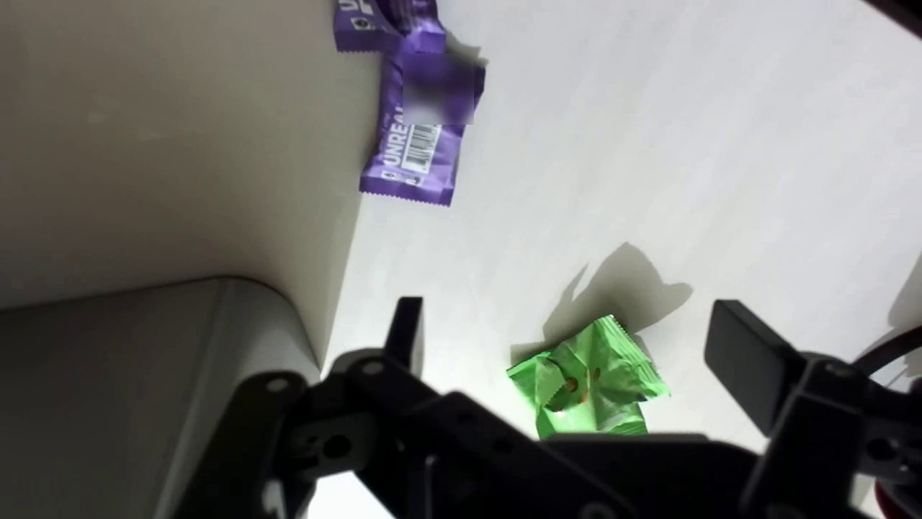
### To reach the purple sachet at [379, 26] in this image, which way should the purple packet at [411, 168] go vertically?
up

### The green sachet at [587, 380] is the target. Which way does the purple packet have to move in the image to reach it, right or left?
right

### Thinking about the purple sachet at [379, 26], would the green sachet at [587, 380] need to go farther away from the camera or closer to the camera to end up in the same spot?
closer

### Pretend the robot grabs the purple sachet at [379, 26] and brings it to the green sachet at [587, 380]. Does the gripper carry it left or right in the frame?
right

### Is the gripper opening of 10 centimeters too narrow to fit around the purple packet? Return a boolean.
False

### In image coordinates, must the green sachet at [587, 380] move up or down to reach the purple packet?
up

